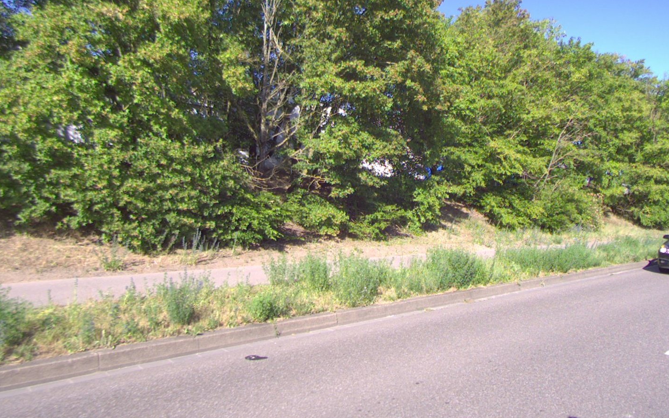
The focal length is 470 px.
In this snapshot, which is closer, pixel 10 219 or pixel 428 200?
pixel 10 219

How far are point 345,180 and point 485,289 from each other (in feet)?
18.0

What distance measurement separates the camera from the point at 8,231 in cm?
895

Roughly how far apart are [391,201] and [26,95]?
36.8 ft

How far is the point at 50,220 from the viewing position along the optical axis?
9.74 m

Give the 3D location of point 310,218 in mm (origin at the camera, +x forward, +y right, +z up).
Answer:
(12709, -646, -236)

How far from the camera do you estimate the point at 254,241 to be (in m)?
11.6

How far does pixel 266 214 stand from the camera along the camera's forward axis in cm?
1096

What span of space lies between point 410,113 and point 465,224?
18.5 feet

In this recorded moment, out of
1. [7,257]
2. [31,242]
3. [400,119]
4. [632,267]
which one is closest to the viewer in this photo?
[7,257]

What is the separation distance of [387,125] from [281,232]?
6.33 metres

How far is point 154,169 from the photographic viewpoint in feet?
30.0

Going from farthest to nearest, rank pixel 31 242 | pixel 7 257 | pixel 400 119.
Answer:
pixel 400 119 → pixel 31 242 → pixel 7 257

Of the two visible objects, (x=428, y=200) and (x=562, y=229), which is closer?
(x=428, y=200)

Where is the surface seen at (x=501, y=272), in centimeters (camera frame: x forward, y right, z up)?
(970, 347, -126)

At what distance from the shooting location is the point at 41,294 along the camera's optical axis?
6464mm

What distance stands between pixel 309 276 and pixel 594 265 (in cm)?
909

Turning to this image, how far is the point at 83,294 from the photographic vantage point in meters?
6.45

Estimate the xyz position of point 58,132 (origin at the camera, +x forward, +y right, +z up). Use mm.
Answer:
(8252, -4907, 1317)

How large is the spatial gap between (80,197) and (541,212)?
756 inches

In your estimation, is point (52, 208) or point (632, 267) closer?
point (52, 208)

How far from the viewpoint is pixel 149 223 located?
9.40m

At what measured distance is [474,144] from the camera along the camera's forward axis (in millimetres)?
23082
